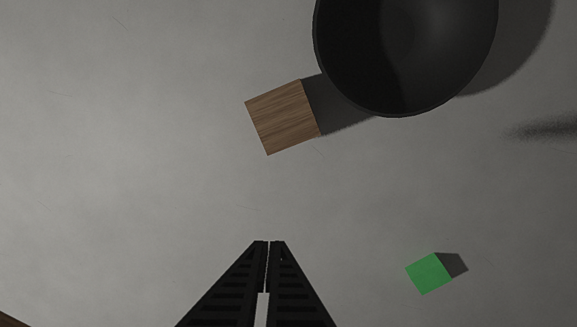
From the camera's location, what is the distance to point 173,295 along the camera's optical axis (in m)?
0.35

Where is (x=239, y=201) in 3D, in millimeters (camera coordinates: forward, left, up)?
(310, 52, -41)

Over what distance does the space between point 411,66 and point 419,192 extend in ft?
0.41

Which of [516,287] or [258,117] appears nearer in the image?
[258,117]

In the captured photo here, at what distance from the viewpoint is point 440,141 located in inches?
11.01

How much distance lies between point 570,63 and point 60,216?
0.54 metres

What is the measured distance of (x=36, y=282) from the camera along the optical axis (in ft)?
1.17

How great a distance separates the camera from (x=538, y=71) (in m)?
0.26

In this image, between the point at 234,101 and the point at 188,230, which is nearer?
the point at 234,101

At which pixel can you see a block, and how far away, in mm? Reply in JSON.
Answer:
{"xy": [283, 117], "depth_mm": 234}

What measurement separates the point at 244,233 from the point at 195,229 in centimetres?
5.5

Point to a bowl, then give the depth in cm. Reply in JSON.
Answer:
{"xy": [401, 50], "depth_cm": 25.6}

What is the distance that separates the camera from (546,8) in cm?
24.5

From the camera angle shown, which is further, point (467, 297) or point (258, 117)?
point (467, 297)

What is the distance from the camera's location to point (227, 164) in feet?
0.98

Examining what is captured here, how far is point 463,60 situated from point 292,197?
19.4cm

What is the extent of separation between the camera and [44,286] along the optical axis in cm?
35.6

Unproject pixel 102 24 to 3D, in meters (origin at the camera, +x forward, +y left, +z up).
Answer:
(0.269, 0.174, 0.130)

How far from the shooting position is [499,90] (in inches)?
10.40
